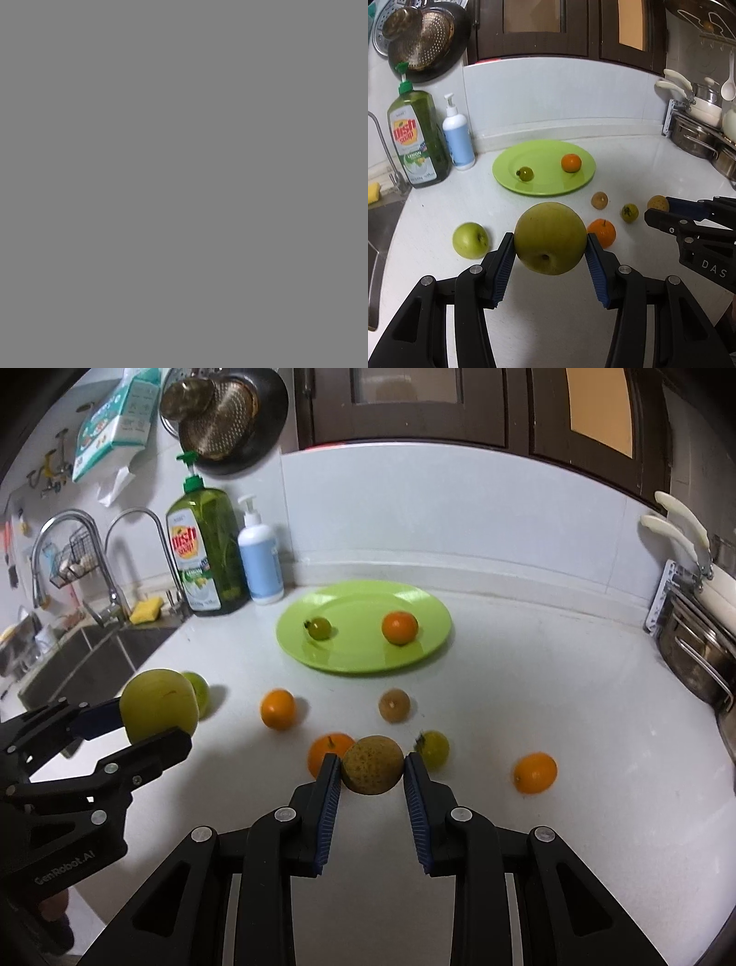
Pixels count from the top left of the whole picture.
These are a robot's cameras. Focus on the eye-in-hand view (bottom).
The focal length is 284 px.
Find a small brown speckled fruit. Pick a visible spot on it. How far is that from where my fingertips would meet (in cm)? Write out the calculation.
Where the fingertips would meet: pixel (373, 762), depth ≈ 12.9 cm
Small brown speckled fruit: pixel (373, 764), depth ≈ 11.0 cm
Ahead = object depth − fingertip depth = 11.0 − 12.9 = -1.9 cm
Right of the fingertips ≈ -0.1 cm
Down from the fingertips ≈ -0.4 cm
Total distance = √(ahead² + right² + down²) = √((-1.9)² + (-0.1)² + (-0.4)²) = 1.9 cm
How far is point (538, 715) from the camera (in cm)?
24.6
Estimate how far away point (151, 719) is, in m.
0.11
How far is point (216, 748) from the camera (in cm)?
23.4
